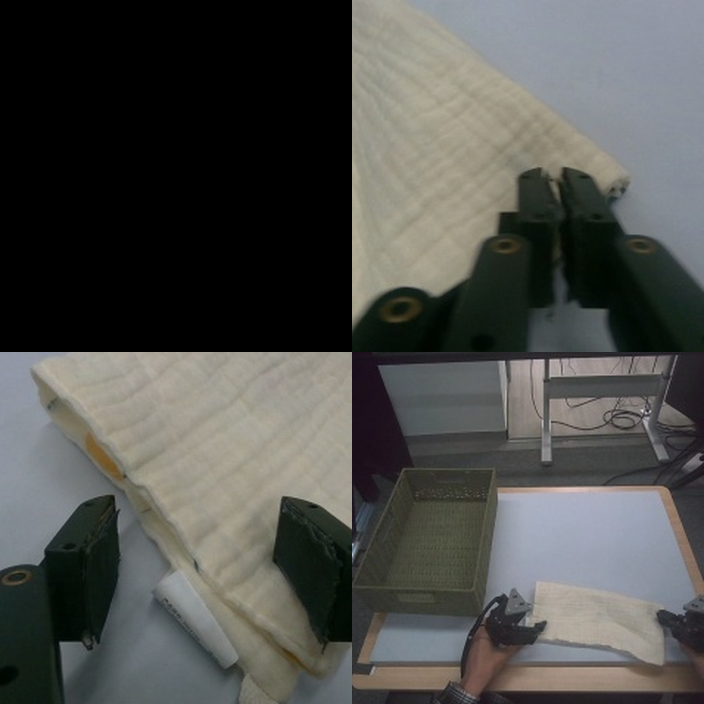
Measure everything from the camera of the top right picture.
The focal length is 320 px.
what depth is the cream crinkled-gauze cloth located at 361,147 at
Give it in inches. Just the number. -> 5.5
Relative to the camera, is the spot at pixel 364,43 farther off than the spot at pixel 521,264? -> yes
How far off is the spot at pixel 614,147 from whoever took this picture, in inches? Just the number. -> 5.5
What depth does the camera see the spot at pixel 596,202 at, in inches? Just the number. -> 3.3
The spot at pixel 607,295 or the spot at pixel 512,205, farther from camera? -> spot at pixel 512,205
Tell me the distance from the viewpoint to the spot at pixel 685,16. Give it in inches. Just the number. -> 7.3
